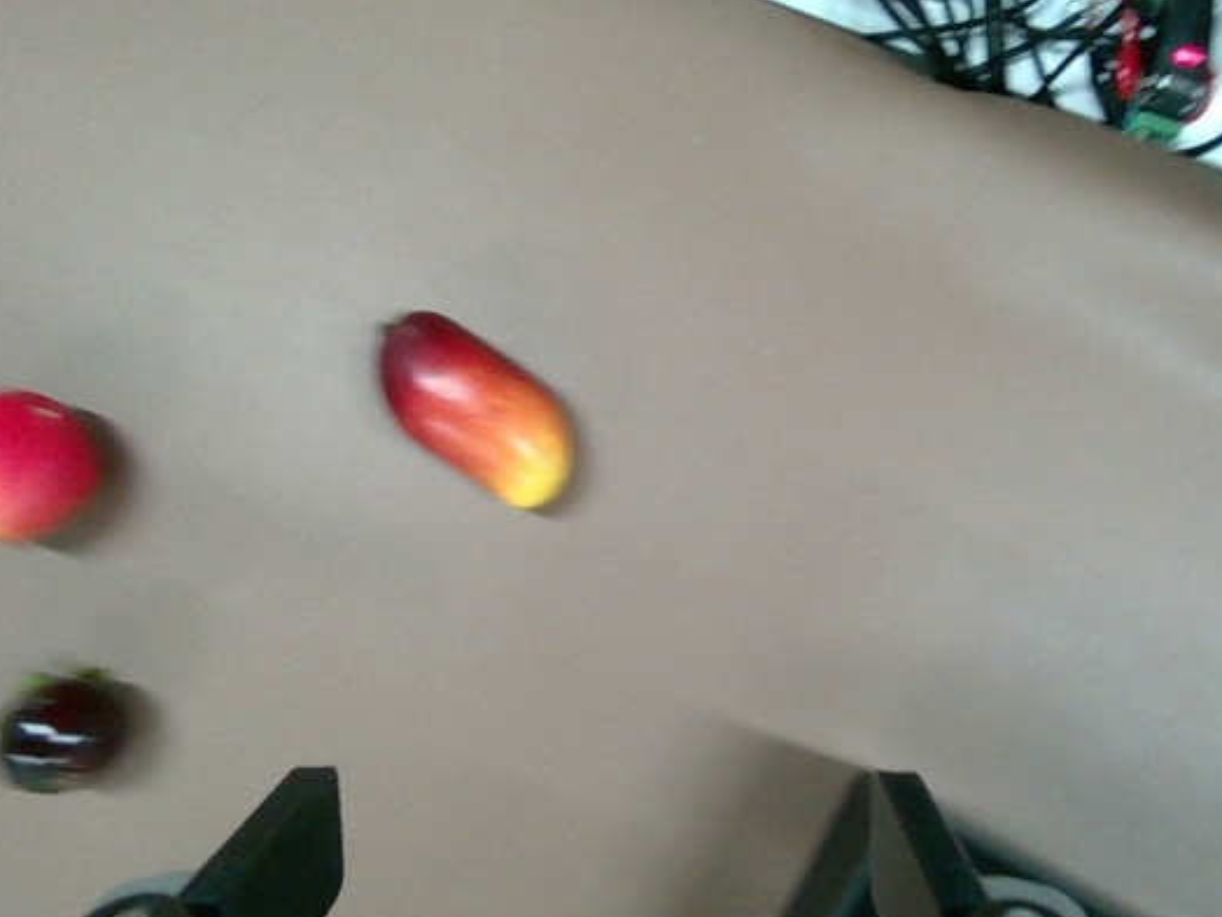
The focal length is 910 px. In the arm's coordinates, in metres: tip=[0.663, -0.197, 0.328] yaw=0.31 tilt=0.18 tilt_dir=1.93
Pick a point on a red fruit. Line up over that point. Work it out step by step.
Red fruit: at (5, 465)
Going straight down, the gripper lands at: (651, 643)
Error right in the picture ≈ -0.321 m
Error up in the picture ≈ 0.097 m
Picture right, in the arm's axes = (cos(yaw), sin(yaw)) = (cos(0.31), sin(0.31)) = (0.952, 0.305)
Picture up, in the arm's axes = (-sin(yaw), cos(yaw)) = (-0.305, 0.952)
Move = error right × picture right + error up × picture up = -0.321 × (0.952, 0.305) + 0.097 × (-0.305, 0.952) = (-0.335, -0.006) m
New position = tip + move = (0.663, -0.197) + (-0.335, -0.006) = (0.328, -0.203) m
Distance to move = √((-0.335)² + (-0.006)²) = 0.335 m
Lined up before moving (within 0.02 m)? 0.335 ≥ 0.02, so no
